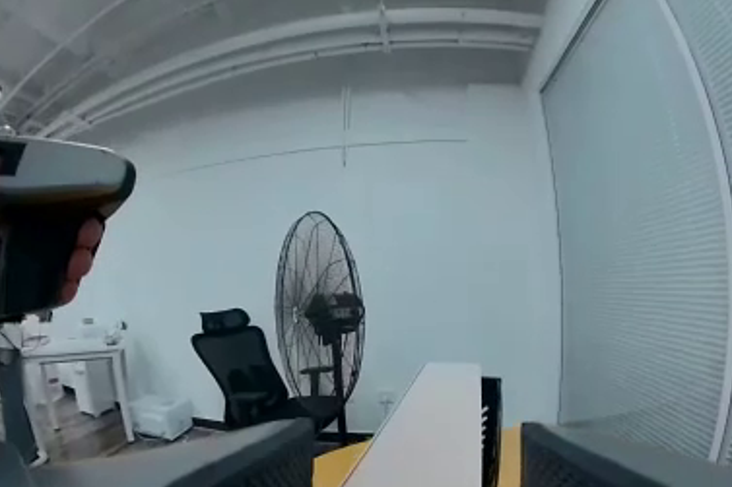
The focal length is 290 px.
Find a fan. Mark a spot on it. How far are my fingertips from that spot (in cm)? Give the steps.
Where the fingertips would meet: pixel (389, 410), depth ≈ 10.7 cm
Fan: pixel (319, 311), depth ≈ 114.5 cm
Ahead = object depth - fingertip depth = 114.5 - 10.7 = 103.8 cm
Right of the fingertips ≈ -34.7 cm
Down from the fingertips ≈ 10.2 cm
Straight-line distance = √(ahead² + right² + down²) = √(103.8² + (-34.7)² + 10.2²) = 109.9 cm
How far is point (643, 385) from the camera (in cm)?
91.0
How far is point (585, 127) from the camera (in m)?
1.275
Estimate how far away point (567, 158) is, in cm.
150.2
